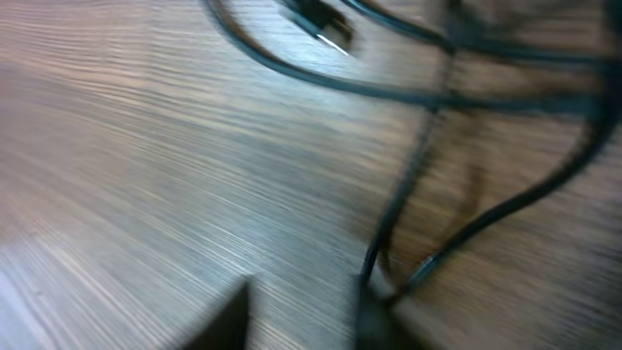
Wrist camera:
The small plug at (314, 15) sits 4 in from the gripper's fingertips.
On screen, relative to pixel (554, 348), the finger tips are higher.
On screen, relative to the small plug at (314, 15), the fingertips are lower.
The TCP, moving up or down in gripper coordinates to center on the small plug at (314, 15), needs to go 3 in up.
